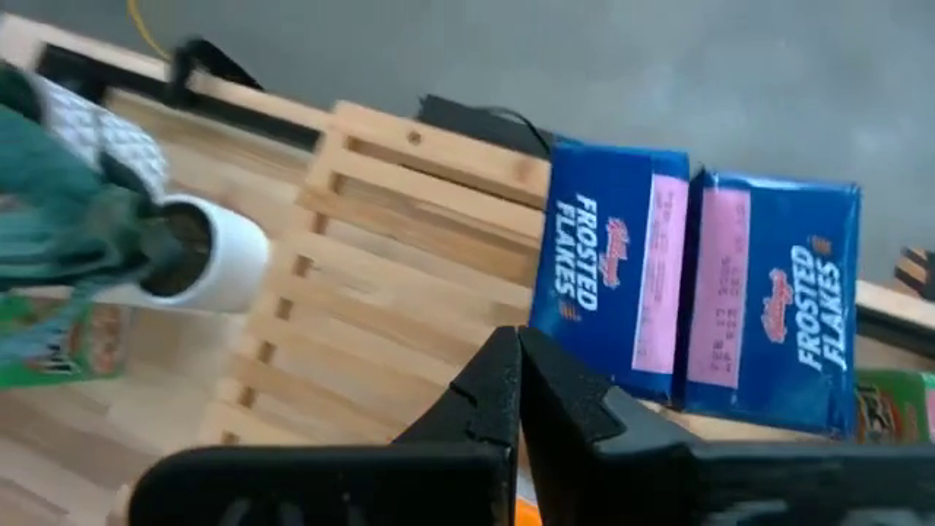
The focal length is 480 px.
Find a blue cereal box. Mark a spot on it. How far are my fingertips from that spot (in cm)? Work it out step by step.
Where the fingertips would meet: pixel (521, 343), depth ≈ 10.9 cm
Blue cereal box: pixel (608, 278), depth ≈ 13.0 cm
Ahead = object depth − fingertip depth = 13.0 − 10.9 = 2.1 cm
Right of the fingertips ≈ 2.6 cm
Down from the fingertips ≈ -1.4 cm
Total distance = √(ahead² + right² + down²) = √(2.1² + 2.6² + (-1.4)²) = 3.6 cm
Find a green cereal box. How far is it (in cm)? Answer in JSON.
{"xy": [894, 392], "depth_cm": 29.4}
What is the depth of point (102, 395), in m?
0.465
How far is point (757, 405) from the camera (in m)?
0.124
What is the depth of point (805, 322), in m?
0.124
